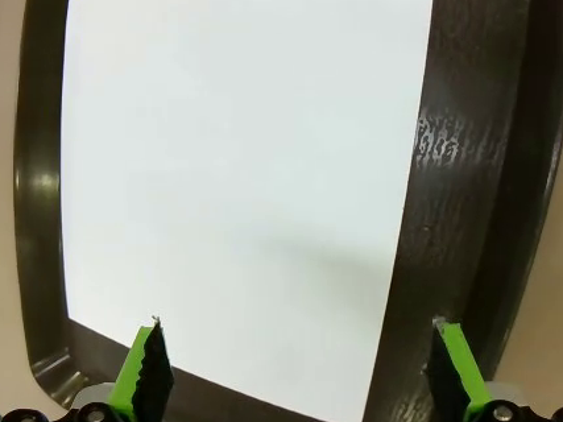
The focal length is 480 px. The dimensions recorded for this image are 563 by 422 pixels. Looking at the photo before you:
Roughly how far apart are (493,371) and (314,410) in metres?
0.102

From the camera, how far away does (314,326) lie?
234mm

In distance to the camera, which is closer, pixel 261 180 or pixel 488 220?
pixel 488 220

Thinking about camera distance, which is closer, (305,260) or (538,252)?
(538,252)

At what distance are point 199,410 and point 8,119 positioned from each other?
0.247 metres

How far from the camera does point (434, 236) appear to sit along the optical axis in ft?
0.658

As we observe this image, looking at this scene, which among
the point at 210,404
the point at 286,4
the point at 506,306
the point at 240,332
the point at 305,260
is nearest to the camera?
the point at 506,306

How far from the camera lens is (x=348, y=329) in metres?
0.226

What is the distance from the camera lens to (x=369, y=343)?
223mm

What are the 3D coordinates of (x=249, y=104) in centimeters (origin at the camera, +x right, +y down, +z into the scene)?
(-1.5, -5.0, 22.2)

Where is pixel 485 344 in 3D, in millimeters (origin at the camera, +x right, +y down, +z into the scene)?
(90, 60, 193)

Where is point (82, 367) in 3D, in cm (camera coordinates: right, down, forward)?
(-14.7, 11.6, 31.9)

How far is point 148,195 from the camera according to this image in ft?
0.847

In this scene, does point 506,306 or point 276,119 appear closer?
point 506,306

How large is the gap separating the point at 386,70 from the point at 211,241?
12.4 cm

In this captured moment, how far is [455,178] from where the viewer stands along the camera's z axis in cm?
19.2

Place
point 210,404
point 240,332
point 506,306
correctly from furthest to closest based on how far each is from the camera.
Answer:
point 210,404 > point 240,332 > point 506,306

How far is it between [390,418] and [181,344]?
0.128 meters

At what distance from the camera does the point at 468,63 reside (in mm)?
180

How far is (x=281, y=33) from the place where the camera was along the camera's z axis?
0.682ft

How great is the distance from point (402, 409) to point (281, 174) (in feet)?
0.440

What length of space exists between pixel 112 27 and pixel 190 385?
21.7 centimetres

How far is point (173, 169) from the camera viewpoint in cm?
24.7
